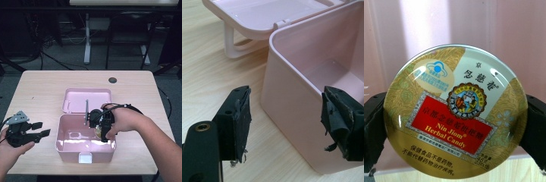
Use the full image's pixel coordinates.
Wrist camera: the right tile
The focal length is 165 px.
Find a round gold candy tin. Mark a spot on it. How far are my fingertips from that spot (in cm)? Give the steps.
Where the fingertips would meet: pixel (448, 100), depth ≈ 11.2 cm
Round gold candy tin: pixel (455, 111), depth ≈ 7.2 cm
Ahead = object depth - fingertip depth = 7.2 - 11.2 = -4.0 cm
Right of the fingertips ≈ 0.0 cm
Down from the fingertips ≈ 0.3 cm
Straight-line distance = √(ahead² + right² + down²) = √((-4.0)² + 0.0² + 0.3²) = 4.0 cm
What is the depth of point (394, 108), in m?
0.07
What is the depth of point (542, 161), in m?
0.07
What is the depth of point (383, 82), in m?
0.22
